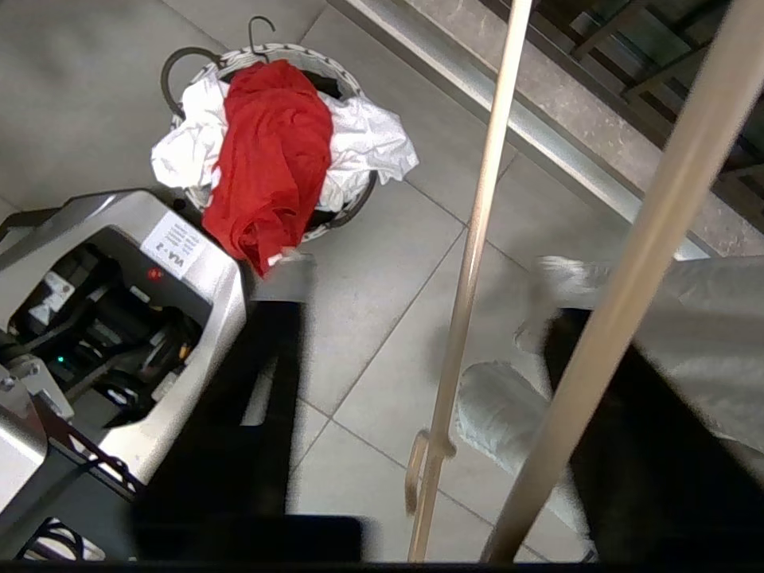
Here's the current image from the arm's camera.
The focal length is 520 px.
I'm about to grab the red garment. How wide is it? 7.7 inches
Give me the direct distance from the red garment seen at (273,153) to the laundry basket seen at (316,64). 8.1 inches
How big is the red garment along its longest side? 15.1 inches
